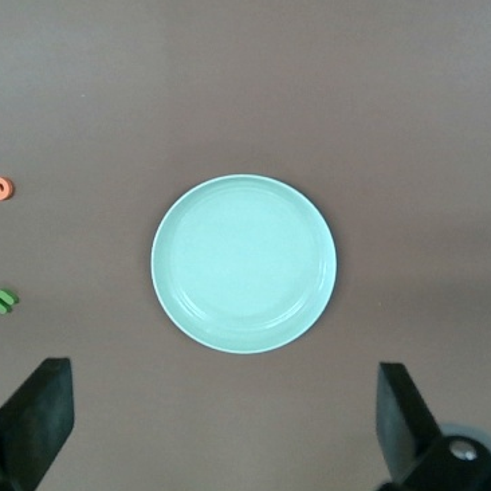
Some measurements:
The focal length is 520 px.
Prompt: In a straight line, how far is the blue plate located at <243, 263> from the fingertips?
Response: approx 41.5 cm

